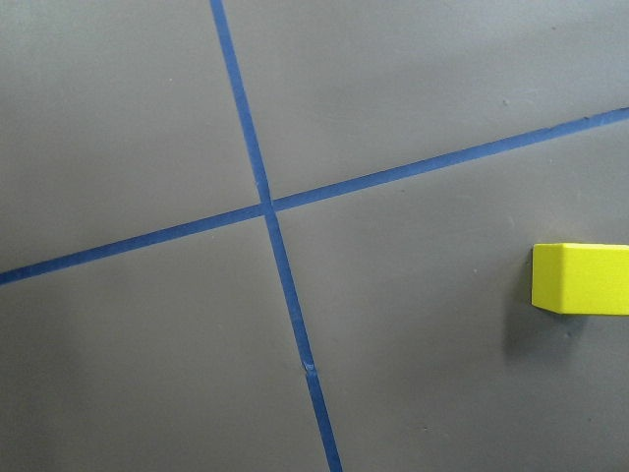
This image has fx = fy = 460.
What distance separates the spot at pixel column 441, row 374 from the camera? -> 0.369 m
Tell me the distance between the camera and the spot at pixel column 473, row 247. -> 0.369 m
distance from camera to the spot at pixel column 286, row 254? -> 0.374 m
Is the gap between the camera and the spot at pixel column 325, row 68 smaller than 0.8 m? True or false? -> true
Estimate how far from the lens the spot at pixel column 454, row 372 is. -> 0.368 m
